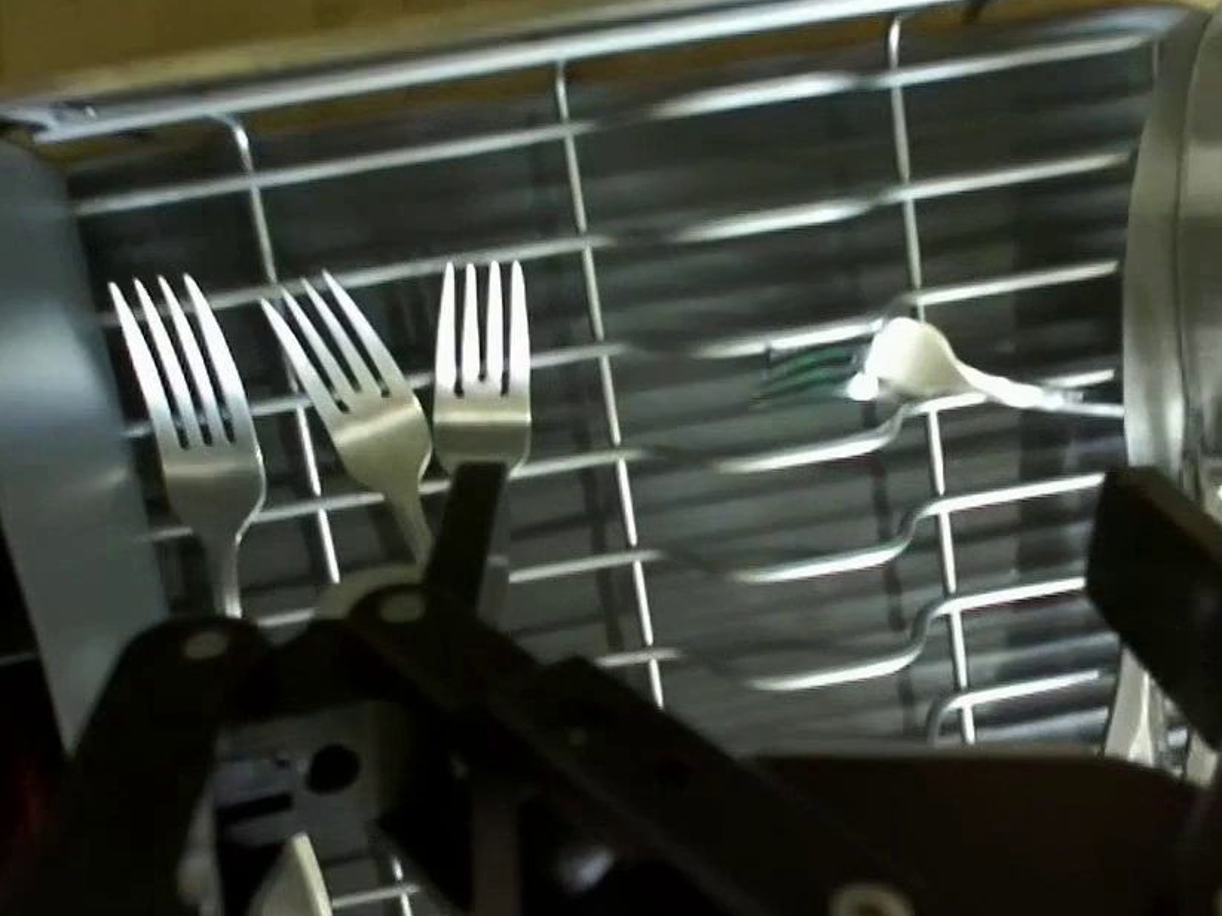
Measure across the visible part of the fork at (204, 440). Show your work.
Actual span ≈ 7.9 cm
Edge pixels: (159, 279), (237, 555)
Apparent span = √((237 − 159)² + (555 − 279)²) = 287 px
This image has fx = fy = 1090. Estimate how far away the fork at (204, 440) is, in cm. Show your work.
Distance from the camera = focal length × actual span ÷ apparent span = 1090 × 7.9 ÷ 287 = 30.0 cm
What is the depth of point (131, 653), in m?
0.106
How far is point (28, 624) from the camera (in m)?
0.221
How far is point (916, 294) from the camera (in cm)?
30.6
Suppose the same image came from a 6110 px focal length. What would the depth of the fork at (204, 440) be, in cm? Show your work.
Distance from the camera = focal length × actual span ÷ apparent span = 6110 × 7.9 ÷ 287 = 168.2 cm
